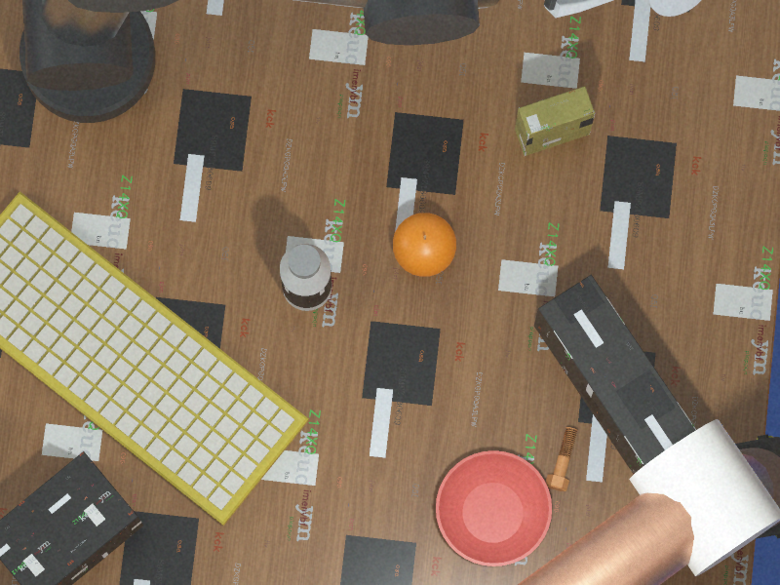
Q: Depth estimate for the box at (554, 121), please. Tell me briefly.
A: Looks like 3.20 m.
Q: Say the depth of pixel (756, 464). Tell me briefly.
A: I'd estimate 2.96 m.
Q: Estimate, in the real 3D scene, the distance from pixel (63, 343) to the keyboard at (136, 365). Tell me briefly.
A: That's roughly 0.07 m.
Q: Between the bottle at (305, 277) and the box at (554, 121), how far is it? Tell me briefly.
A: Just about 0.28 m.
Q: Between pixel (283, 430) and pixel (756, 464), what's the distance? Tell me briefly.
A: I get 0.50 m.
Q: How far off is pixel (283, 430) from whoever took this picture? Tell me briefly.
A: 3.22 m from the camera.
